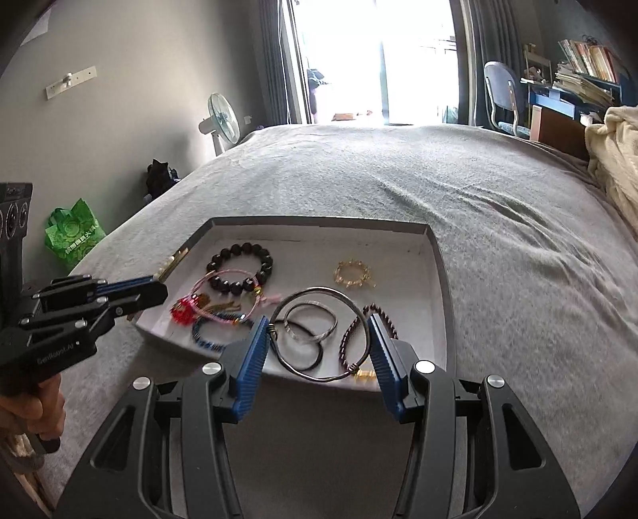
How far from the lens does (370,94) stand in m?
2.161

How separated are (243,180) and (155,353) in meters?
0.419

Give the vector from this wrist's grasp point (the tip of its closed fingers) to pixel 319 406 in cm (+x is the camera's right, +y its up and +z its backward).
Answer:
(0.2, -7.0, -3.0)

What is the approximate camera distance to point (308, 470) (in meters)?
0.122

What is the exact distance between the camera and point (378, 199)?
1.257ft

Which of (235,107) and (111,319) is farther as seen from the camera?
(235,107)

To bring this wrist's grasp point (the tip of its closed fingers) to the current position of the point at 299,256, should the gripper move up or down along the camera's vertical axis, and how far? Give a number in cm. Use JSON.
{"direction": "up", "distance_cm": 4.3}

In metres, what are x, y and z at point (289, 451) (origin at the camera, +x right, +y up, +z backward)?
(-0.018, -0.133, -0.134)

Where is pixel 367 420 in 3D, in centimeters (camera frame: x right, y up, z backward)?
(3.7, -11.3, -14.7)

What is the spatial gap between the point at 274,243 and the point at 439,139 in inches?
25.76

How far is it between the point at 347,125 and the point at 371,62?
6.383 feet

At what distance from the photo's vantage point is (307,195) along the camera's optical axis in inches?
16.40

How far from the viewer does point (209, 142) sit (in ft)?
5.480

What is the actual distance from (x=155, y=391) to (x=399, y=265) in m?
0.250

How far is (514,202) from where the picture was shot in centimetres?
33.5

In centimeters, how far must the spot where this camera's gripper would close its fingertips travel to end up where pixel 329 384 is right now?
4.2

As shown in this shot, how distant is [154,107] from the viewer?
1.118 metres

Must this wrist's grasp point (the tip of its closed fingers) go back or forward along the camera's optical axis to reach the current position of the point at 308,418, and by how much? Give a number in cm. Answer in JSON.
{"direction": "forward", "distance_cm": 2.4}

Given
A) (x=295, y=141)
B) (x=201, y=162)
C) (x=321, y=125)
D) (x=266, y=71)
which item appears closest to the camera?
(x=295, y=141)

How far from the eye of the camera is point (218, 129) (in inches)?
57.15

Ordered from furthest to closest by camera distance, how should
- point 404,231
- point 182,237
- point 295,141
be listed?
point 295,141, point 182,237, point 404,231

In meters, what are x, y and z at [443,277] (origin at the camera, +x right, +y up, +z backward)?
(0.115, -0.014, -0.200)

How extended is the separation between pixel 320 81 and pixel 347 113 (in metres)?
0.505

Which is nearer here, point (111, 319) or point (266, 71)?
point (111, 319)

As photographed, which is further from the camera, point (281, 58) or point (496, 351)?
point (281, 58)

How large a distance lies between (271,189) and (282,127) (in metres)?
0.603

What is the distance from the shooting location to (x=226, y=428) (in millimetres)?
148
